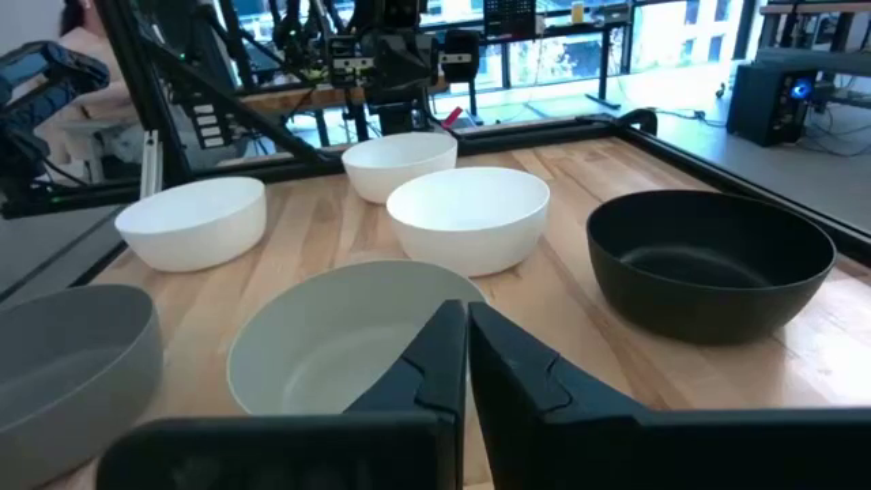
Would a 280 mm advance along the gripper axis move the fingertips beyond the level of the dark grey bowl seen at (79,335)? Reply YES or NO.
YES
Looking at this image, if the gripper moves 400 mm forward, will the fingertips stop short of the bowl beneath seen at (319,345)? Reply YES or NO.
NO
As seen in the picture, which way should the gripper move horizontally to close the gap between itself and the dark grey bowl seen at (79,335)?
left
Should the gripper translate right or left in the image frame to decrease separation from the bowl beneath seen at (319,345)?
left
